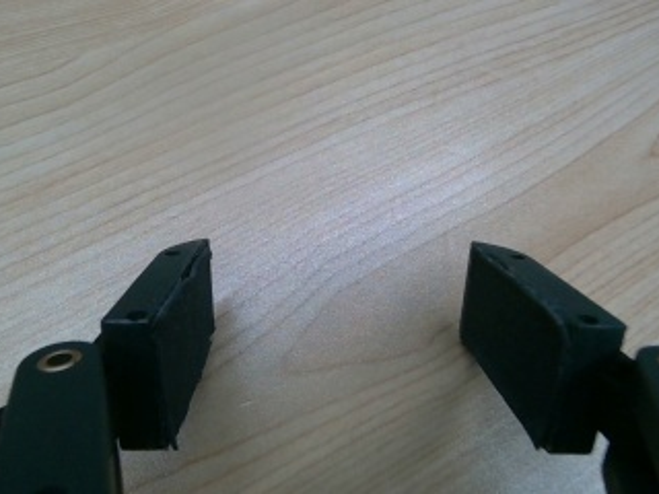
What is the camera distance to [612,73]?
6.30 inches

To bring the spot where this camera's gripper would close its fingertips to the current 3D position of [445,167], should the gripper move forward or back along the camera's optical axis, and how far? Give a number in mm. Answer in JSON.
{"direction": "forward", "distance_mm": 20}

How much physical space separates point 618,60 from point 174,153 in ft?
0.510

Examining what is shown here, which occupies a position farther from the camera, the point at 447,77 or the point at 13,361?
the point at 447,77

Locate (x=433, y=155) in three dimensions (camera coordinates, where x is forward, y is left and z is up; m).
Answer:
(0.136, -0.031, 0.027)

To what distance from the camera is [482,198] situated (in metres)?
0.130

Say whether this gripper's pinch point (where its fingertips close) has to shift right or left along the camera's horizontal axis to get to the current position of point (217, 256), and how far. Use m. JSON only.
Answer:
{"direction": "left", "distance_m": 0.030}

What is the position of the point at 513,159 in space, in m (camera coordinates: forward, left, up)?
(0.138, -0.054, 0.026)

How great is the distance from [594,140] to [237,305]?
119 mm

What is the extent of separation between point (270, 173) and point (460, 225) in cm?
5.5

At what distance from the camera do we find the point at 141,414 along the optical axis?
0.216ft

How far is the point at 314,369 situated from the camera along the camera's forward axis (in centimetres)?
10.2

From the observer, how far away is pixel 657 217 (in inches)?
5.15

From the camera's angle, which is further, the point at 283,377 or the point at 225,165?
the point at 225,165

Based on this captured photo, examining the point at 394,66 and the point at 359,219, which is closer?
the point at 359,219

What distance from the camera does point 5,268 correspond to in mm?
107

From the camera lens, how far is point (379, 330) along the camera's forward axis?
0.108 meters

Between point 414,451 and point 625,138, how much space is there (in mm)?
117

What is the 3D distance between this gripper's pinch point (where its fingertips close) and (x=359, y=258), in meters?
0.009

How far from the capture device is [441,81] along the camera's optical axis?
15.2cm

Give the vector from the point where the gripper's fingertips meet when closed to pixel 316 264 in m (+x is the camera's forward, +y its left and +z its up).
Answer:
(0.001, 0.004, 0.003)

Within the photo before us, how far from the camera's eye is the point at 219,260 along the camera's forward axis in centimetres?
11.3

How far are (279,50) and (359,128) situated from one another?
4.5 cm

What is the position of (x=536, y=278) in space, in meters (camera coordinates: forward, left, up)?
(0.078, -0.034, -0.005)

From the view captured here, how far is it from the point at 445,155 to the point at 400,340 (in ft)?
0.197

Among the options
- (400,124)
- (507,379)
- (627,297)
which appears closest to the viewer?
(507,379)

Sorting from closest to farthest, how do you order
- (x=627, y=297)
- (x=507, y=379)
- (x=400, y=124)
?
(x=507, y=379) → (x=627, y=297) → (x=400, y=124)
